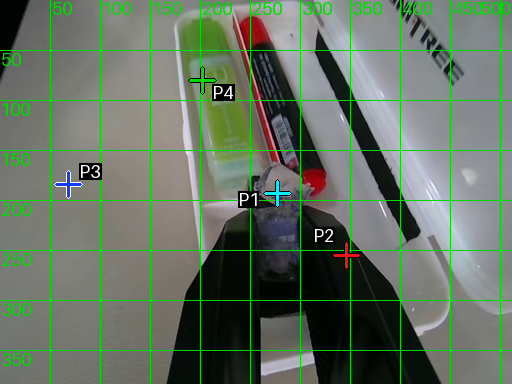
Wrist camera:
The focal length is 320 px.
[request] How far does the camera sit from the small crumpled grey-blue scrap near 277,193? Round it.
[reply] 4 inches.
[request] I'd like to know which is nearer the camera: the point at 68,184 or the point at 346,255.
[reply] The point at 346,255.
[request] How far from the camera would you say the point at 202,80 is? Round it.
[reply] 7 inches.
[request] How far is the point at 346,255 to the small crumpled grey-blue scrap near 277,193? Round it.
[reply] 1 inch.
